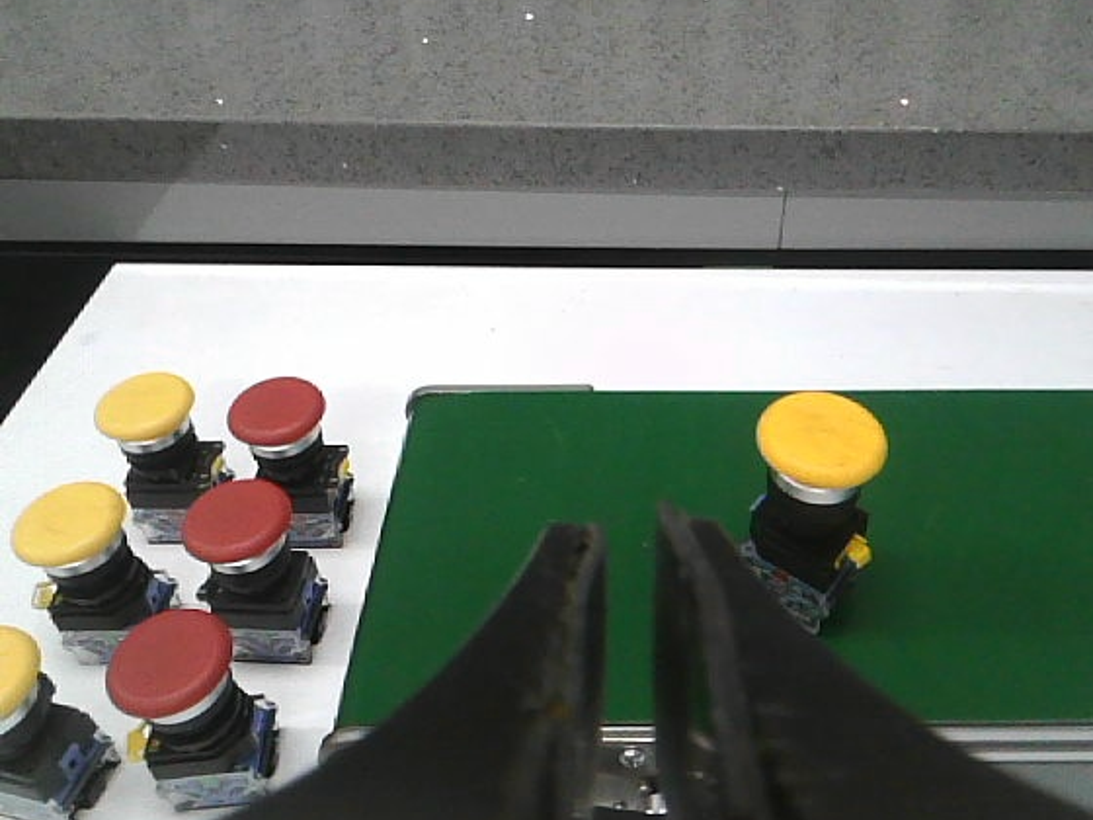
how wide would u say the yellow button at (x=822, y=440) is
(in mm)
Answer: 37 mm
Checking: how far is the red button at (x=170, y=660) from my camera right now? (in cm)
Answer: 30.7 cm
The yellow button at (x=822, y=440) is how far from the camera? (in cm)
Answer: 27.9 cm
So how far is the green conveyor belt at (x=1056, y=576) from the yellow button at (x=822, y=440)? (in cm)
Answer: 11.9 cm
